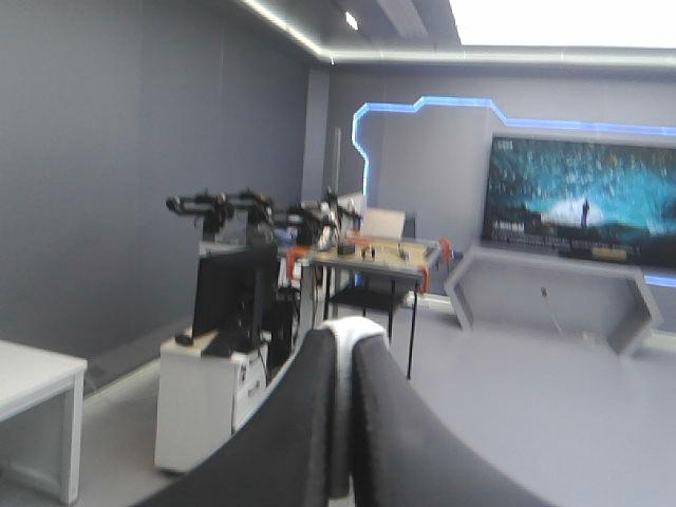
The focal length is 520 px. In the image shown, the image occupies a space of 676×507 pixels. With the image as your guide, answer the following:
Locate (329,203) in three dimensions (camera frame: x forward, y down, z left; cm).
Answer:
(305.2, -15.1, 4.6)

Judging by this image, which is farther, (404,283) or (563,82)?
(563,82)

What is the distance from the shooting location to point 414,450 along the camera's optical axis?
0.073 metres

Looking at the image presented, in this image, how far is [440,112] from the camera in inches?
185.58

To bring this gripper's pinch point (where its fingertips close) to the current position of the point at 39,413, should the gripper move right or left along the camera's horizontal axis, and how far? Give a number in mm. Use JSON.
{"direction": "left", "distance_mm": 1227}

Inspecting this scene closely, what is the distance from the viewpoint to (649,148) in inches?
164.64

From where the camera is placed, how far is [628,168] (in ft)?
13.944

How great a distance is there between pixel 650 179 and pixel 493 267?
1397 mm

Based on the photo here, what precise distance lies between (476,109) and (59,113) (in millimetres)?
3339

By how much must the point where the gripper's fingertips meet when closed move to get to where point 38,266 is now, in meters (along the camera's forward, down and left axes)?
(2.395, 0.148, 1.427)

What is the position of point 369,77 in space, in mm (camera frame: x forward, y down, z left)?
(4907, -1422, -302)

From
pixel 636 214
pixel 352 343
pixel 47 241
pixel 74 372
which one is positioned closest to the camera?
pixel 352 343

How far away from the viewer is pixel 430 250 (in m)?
3.175

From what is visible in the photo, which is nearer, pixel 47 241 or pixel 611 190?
pixel 47 241

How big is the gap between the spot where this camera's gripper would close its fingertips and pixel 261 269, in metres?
2.387

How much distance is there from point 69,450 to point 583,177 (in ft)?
13.354

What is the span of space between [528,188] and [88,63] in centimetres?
349.4

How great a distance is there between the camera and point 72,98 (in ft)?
8.421

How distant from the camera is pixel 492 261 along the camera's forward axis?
4.489 m

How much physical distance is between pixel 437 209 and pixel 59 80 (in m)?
3.271

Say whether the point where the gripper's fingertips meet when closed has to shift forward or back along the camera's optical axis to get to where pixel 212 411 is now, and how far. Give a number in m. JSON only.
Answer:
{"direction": "forward", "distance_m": 2.163}

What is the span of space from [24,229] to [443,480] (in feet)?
9.049

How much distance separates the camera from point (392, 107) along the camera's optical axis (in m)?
4.853

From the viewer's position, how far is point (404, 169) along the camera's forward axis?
486.7 centimetres

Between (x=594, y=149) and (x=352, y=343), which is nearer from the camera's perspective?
(x=352, y=343)

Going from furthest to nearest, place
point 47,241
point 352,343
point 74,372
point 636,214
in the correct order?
point 636,214 > point 47,241 > point 74,372 > point 352,343

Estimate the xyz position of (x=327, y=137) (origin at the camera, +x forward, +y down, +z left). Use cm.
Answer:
(511.7, -89.6, 8.8)
